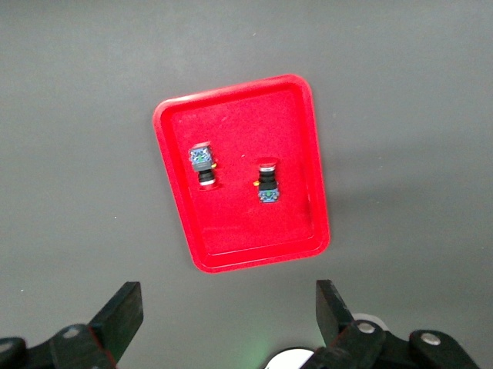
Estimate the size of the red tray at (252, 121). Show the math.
True span ≈ 33.3 cm
Edge pixels: (228, 87), (263, 264)
Span in pixels = √((263 − 228)² + (264 − 87)²) = 180 px
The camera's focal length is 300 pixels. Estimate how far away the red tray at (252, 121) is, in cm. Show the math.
Depth = focal length × true span / span in pixels = 300 × 33.3 / 180 = 55.5 cm
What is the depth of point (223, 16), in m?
0.473
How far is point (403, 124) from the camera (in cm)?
52.4
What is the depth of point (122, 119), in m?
0.522
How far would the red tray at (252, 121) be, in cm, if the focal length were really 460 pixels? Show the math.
Depth = focal length × true span / span in pixels = 460 × 33.3 / 180 = 85.1 cm
